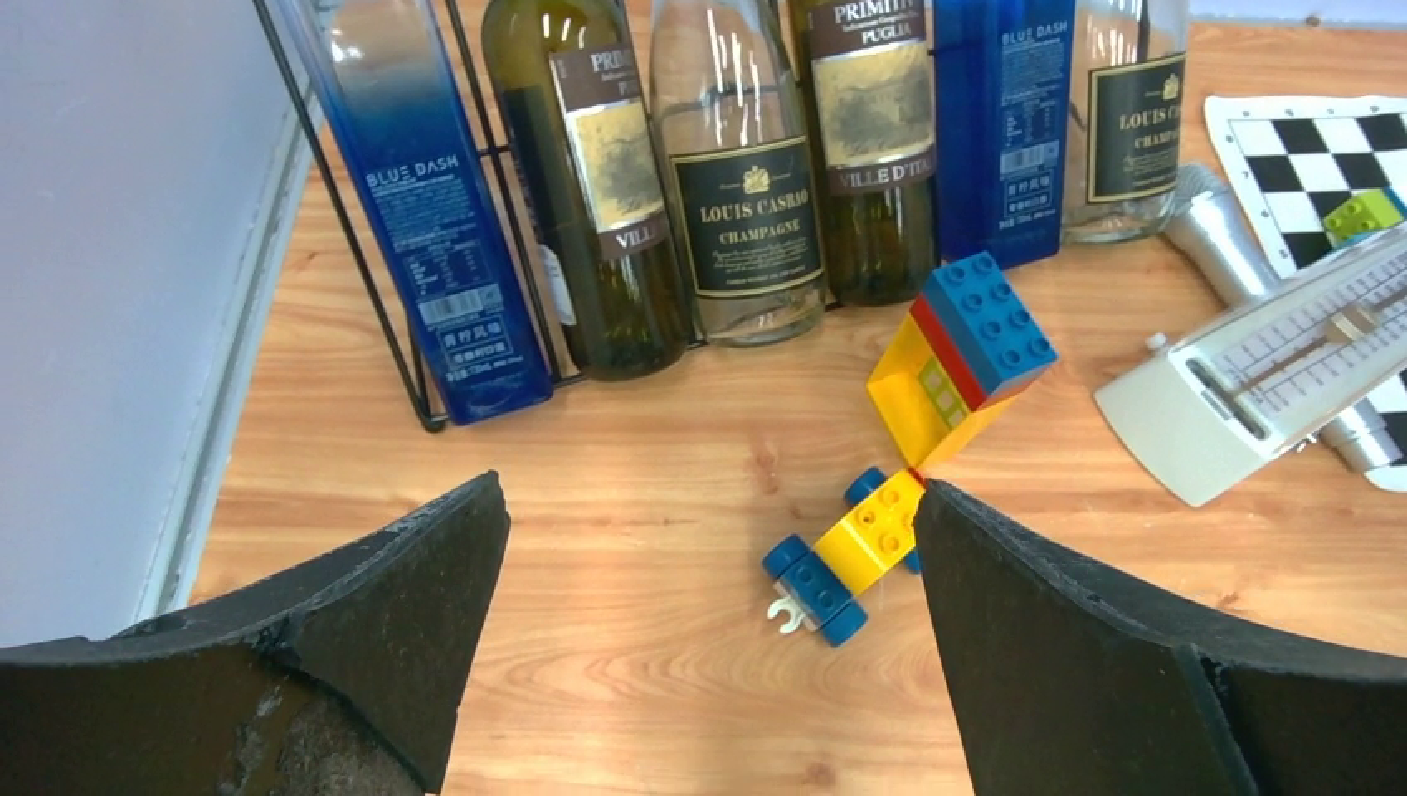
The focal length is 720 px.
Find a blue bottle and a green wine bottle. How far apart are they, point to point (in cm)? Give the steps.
Blue bottle: at (374, 48), depth: about 31.7 cm
Green wine bottle: at (559, 50), depth: about 34.1 cm
Gap in the image plane: about 7.9 cm
Depth gap = 34.1 - 31.7 = 2.4 cm
Distance = sqrt(gap in the image plane^2 + depth gap^2) = sqrt(7.9^2 + 2.4^2) = 8.3 cm
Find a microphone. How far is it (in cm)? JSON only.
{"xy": [1208, 232], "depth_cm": 48.9}
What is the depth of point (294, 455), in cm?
42.7
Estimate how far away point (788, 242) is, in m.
0.394
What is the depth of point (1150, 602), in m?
0.085
